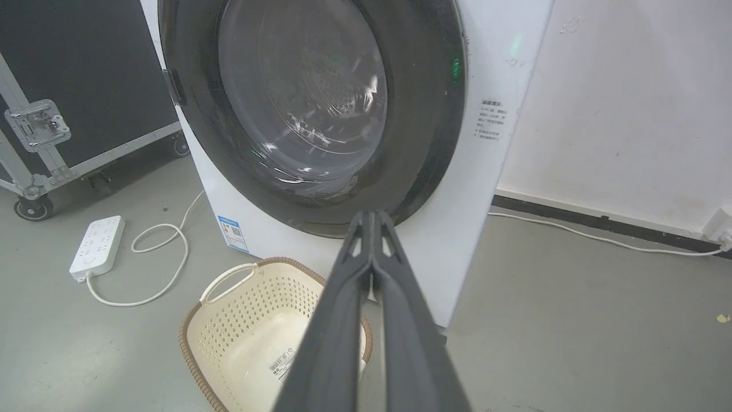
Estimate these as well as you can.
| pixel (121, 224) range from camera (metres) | 0.880 |
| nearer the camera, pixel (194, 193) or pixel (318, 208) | pixel (318, 208) |
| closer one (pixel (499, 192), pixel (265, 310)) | pixel (265, 310) |
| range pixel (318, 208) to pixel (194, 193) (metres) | 0.813 |
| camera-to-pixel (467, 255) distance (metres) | 0.451 |
